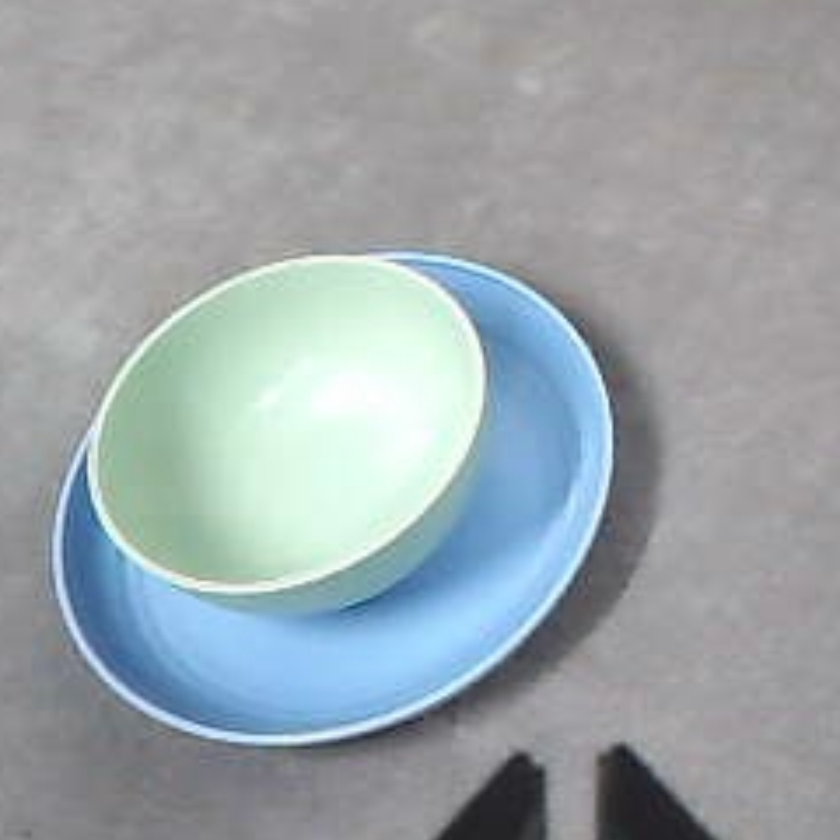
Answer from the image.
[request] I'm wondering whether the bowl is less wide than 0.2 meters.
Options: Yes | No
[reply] Yes
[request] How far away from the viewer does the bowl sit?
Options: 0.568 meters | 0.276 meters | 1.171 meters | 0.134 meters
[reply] 0.568 meters
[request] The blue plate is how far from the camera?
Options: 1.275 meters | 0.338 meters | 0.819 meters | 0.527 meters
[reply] 0.527 meters
